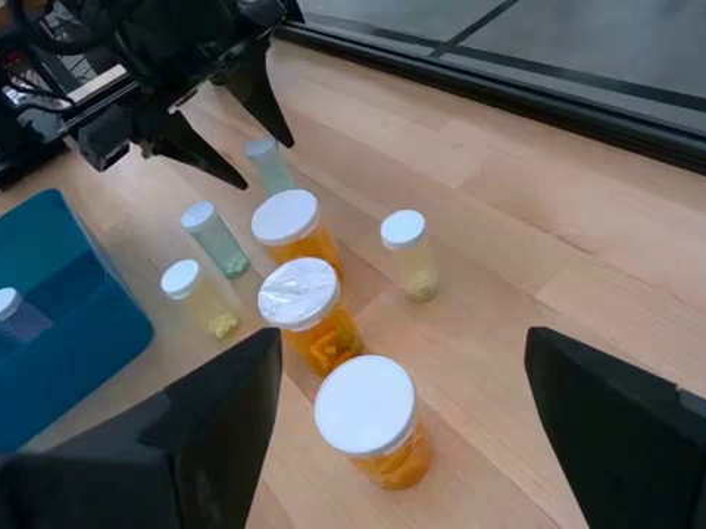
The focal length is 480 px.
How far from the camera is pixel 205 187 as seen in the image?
0.51 m

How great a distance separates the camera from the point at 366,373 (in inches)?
8.91

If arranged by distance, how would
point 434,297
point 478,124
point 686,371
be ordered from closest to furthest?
point 686,371 → point 434,297 → point 478,124

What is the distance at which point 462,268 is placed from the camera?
0.34m

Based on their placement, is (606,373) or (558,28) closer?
(606,373)

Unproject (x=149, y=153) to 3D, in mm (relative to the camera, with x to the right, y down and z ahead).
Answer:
(-152, -83, 358)

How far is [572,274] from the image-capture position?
0.31 metres

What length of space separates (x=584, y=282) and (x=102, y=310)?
0.33 meters

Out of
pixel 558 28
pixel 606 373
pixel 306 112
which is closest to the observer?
pixel 606 373

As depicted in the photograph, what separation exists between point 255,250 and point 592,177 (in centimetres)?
28.3

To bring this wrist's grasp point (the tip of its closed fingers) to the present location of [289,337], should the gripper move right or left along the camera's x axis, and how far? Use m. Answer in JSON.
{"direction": "left", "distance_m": 0.052}

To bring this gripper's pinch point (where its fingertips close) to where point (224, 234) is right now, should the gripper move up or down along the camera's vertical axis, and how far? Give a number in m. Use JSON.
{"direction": "up", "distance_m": 0.042}

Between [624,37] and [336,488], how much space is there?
2.41m

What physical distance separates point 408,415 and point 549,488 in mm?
89

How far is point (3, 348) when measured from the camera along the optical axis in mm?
429

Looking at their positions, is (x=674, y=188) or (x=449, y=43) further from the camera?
(x=449, y=43)

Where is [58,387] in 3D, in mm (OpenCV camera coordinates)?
(-208, 87, 338)

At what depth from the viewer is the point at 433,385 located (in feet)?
0.93

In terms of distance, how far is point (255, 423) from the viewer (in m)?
0.09

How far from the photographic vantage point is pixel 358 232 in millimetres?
395

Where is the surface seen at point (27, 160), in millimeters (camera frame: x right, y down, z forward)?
(-432, -138, 636)

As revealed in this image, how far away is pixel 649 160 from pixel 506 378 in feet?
0.70

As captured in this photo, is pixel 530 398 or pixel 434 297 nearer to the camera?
pixel 530 398

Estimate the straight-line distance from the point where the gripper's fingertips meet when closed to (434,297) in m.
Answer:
0.22

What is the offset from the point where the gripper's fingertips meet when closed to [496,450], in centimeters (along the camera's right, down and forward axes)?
(6.3, 8.1, 14.1)

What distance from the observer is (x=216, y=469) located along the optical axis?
0.226ft

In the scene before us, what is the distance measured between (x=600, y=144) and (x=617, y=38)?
2113 mm
